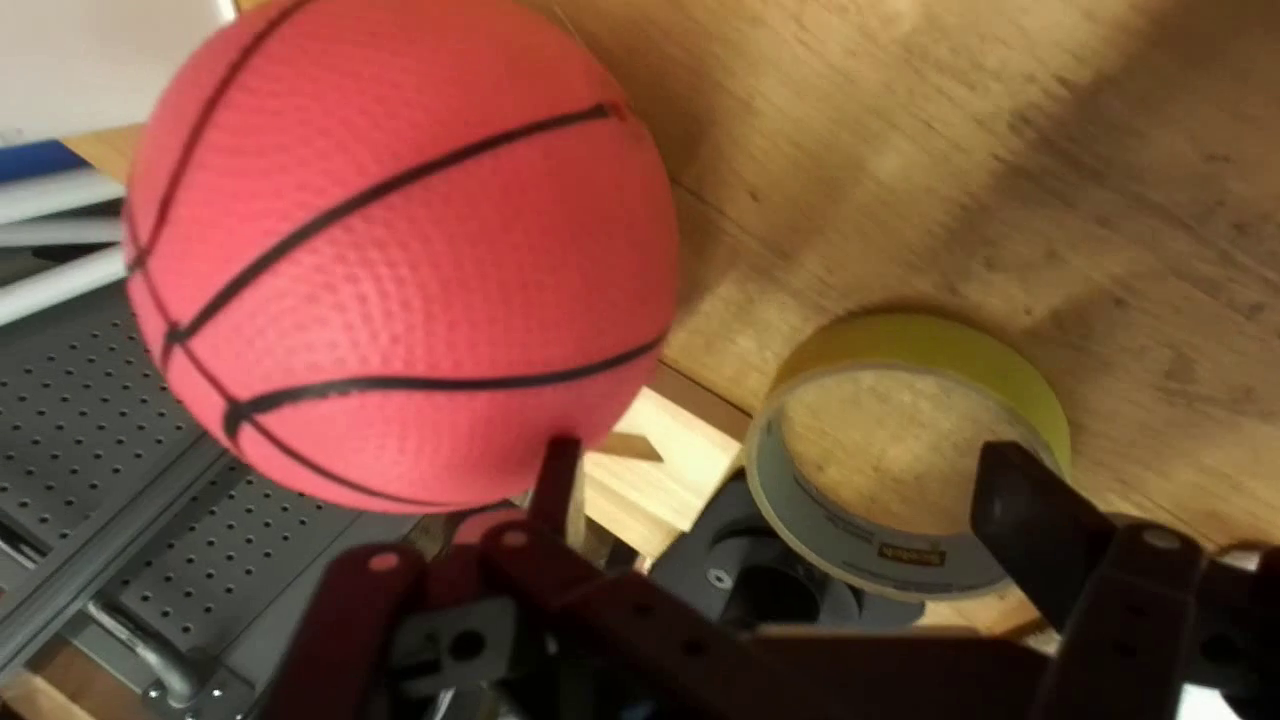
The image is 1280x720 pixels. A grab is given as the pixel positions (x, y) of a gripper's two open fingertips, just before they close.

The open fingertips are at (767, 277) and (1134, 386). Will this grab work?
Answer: No

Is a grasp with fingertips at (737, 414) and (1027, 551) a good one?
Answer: Yes

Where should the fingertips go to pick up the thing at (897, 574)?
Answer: [[839, 314], [984, 564]]

